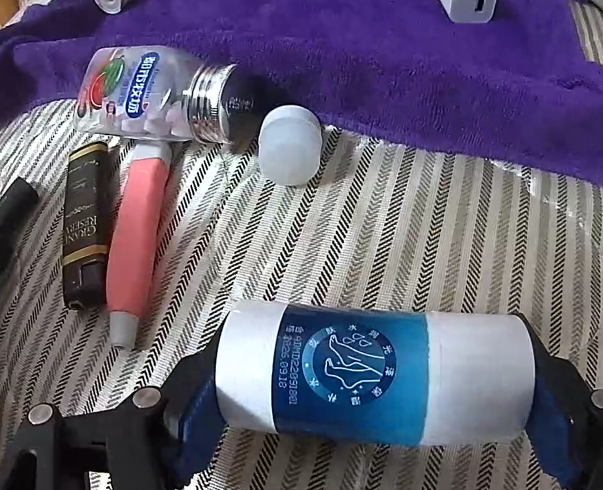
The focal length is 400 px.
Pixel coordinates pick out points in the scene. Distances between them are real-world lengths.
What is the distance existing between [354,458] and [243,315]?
5.3 cm

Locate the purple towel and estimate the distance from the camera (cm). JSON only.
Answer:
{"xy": [336, 47], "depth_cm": 12.7}

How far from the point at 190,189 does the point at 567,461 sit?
0.15 meters

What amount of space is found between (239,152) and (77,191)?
0.244 ft

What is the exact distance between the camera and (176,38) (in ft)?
0.47

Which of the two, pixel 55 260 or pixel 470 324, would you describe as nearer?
pixel 470 324

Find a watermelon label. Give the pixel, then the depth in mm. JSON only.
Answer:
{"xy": [155, 92], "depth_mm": 135}

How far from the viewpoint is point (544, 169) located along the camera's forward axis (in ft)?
0.44

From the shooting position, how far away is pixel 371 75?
0.419 feet

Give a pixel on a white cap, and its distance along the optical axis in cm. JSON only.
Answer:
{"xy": [291, 144], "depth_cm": 13.0}

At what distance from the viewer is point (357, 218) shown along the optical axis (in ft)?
0.46

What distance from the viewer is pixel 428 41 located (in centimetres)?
17.3

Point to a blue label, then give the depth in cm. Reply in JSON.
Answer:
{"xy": [375, 377], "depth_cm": 8.2}

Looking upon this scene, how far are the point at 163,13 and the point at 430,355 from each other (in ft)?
0.83

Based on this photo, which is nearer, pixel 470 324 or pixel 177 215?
pixel 470 324

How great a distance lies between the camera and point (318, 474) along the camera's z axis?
0.335 feet

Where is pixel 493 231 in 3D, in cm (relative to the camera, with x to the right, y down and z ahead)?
(6.7, -0.4, 12.9)

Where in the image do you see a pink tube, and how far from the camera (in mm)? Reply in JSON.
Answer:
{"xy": [139, 228], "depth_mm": 137}

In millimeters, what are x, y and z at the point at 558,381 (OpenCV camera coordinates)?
(56, 32, 72)

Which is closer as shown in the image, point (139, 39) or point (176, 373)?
point (176, 373)

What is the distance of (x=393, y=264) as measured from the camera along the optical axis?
129 mm

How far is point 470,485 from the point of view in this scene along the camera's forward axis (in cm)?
9.3
